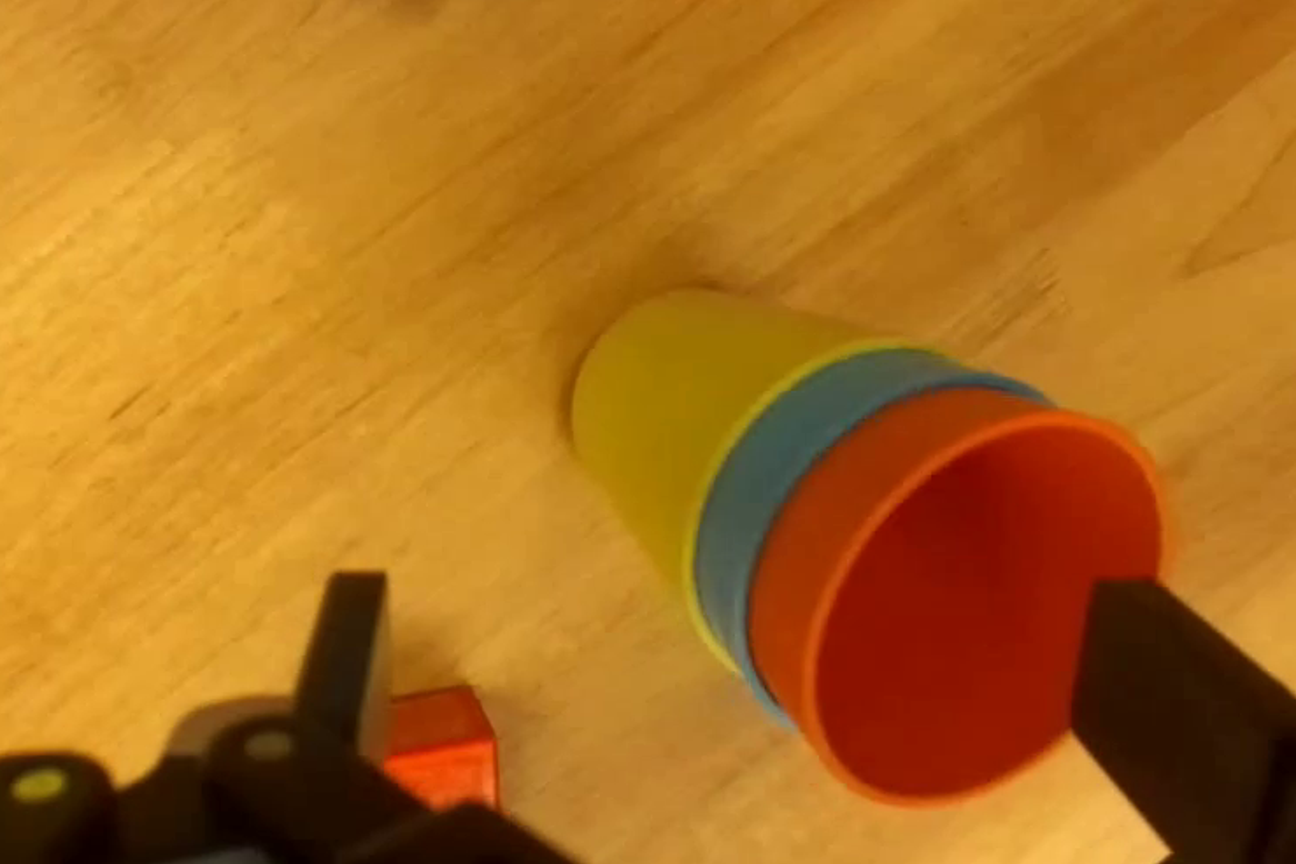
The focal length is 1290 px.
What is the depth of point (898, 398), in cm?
21.8
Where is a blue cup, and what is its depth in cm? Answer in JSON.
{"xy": [784, 465], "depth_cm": 22.2}
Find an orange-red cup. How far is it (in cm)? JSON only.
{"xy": [963, 626], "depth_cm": 24.8}
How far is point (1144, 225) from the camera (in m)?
0.351
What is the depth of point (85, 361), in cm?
29.4
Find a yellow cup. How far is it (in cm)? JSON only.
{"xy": [684, 400], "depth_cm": 25.6}
